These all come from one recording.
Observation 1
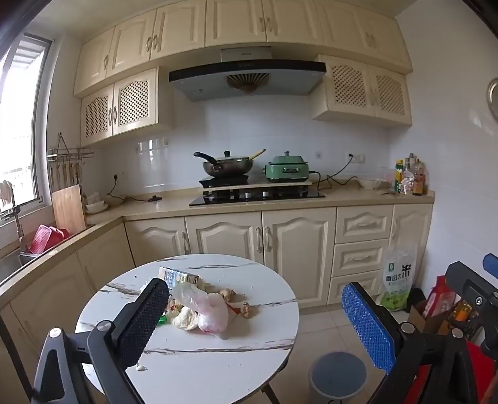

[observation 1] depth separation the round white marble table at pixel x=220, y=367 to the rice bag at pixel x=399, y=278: 91.1 cm
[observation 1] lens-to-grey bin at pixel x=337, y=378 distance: 66.9 cm
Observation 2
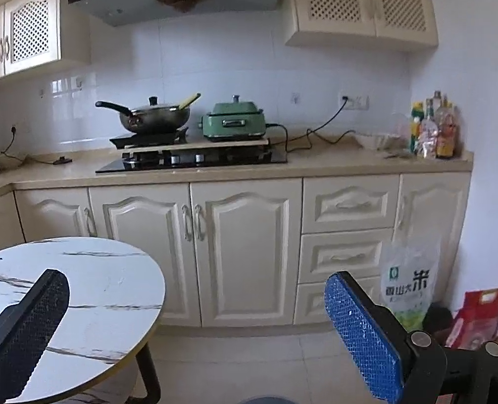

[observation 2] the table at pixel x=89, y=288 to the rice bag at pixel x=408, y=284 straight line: 123.6 cm
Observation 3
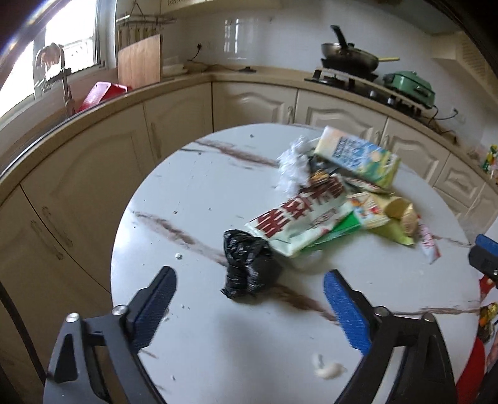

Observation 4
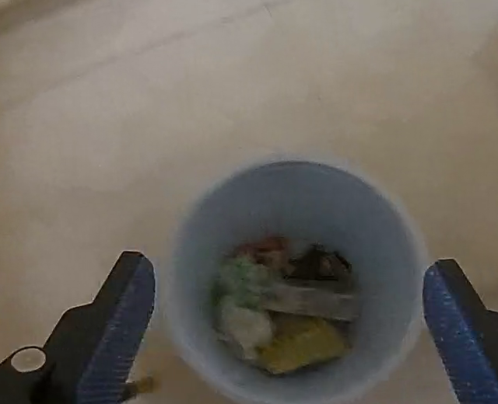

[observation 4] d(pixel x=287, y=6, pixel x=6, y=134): 46.3 cm
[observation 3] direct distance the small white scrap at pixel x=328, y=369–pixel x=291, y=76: 114.3 cm
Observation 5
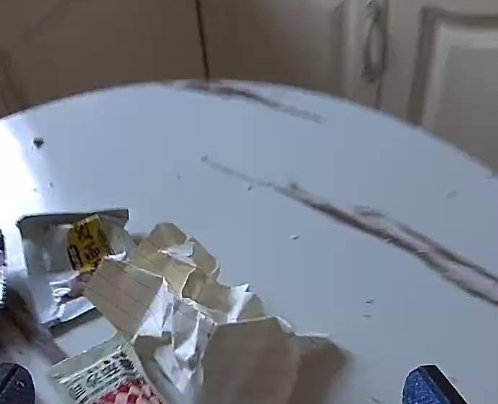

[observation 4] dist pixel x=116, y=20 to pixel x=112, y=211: 29.8 cm
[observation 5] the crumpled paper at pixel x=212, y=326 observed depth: 13.6 cm
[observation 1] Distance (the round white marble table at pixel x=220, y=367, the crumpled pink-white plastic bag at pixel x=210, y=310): 11.2 cm
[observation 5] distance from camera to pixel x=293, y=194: 23.3 cm
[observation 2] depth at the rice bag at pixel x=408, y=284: 118.9 cm
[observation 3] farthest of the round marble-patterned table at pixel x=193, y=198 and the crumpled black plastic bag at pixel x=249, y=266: the round marble-patterned table
